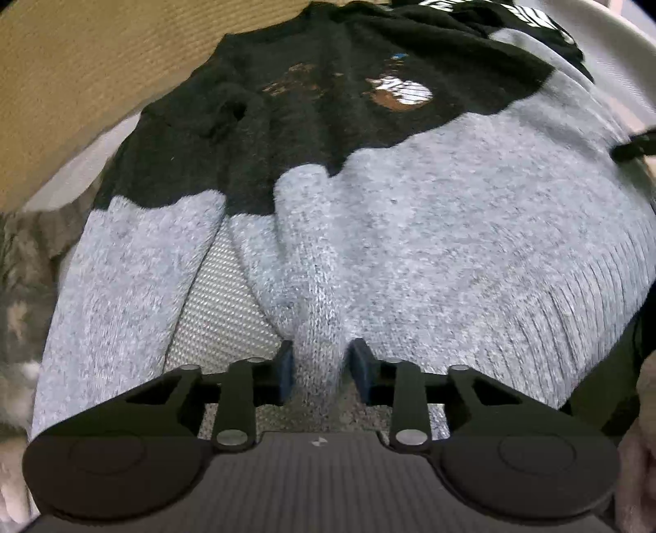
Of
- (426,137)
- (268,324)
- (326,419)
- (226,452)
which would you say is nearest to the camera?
(226,452)

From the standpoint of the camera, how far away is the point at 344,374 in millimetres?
146

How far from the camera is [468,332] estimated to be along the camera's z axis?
0.16m

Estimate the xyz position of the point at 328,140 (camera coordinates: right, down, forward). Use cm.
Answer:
(-0.4, -11.6, 24.2)

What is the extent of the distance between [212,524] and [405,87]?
36.4cm

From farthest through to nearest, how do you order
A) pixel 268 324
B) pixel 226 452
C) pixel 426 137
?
pixel 426 137, pixel 268 324, pixel 226 452

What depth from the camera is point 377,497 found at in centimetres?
4.4

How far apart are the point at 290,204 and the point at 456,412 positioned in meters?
0.17

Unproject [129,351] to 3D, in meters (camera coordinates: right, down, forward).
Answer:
(-0.139, 0.050, 0.174)

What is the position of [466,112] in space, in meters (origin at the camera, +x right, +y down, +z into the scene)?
(0.137, -0.170, 0.261)

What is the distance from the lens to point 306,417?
144 millimetres

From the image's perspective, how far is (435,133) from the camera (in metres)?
0.25

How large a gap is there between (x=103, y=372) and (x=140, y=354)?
1.37 inches

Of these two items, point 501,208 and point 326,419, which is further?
point 501,208

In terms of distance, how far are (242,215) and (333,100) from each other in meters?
0.16

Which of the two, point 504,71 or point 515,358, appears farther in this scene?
point 504,71

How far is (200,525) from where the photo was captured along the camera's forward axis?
0.03 meters

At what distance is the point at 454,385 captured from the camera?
0.08 meters

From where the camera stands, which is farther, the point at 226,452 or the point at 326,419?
the point at 326,419

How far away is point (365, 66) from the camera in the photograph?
0.30 m

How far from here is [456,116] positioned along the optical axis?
260 millimetres

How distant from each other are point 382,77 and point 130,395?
359mm
